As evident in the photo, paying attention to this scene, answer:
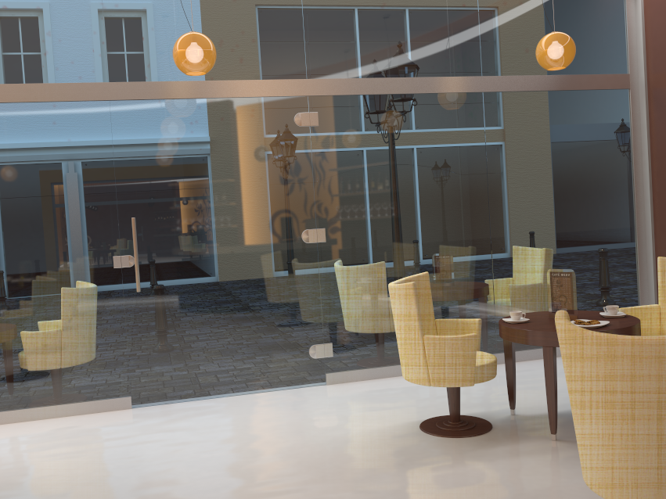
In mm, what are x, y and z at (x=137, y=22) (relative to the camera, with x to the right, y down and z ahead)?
(-1578, -1834, 5528)

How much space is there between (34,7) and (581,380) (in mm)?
4851

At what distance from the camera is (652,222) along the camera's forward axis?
6.76 meters

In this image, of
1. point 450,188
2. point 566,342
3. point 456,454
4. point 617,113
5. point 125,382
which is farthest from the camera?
point 617,113

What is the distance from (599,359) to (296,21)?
14.1ft

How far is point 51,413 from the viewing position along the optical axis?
544cm

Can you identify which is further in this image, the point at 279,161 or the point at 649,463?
the point at 279,161

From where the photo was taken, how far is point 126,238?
219 inches

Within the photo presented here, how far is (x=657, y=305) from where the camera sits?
5076 millimetres

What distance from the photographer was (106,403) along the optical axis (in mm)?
5544

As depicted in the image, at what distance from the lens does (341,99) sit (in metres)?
6.00

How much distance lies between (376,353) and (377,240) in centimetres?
100

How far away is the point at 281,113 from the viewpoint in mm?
5863

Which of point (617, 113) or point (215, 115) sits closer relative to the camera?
point (215, 115)

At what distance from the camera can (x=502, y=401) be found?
5233 millimetres

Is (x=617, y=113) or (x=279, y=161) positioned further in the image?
(x=617, y=113)

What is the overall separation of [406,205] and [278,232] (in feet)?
3.89

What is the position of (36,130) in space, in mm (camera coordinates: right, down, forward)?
(-2324, -935, 5353)

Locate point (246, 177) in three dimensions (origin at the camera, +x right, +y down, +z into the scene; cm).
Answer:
(-73, -60, 580)

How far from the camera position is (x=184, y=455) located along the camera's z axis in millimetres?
4400

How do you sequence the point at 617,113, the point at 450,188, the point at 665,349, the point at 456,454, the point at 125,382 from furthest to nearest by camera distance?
the point at 617,113
the point at 450,188
the point at 125,382
the point at 456,454
the point at 665,349

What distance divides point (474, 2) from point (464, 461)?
416 centimetres

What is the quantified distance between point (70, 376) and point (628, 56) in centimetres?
583
